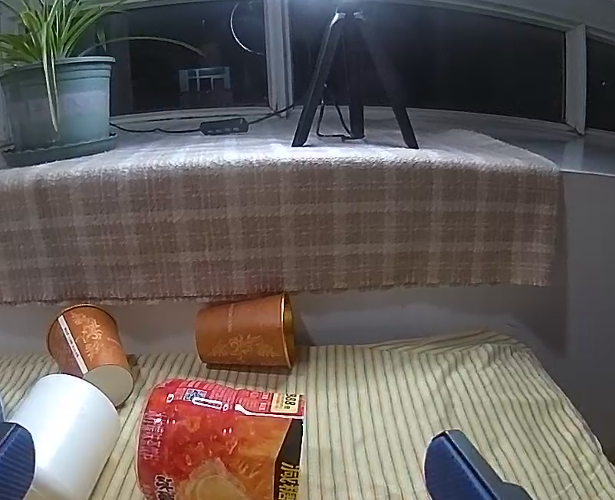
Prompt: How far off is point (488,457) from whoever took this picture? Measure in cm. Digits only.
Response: 31.4

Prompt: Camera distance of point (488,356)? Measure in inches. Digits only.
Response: 17.2

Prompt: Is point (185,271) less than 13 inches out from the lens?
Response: No

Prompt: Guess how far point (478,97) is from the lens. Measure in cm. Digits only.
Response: 116.3

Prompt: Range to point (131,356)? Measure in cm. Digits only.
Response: 44.4

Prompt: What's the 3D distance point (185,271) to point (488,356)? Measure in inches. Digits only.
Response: 12.1

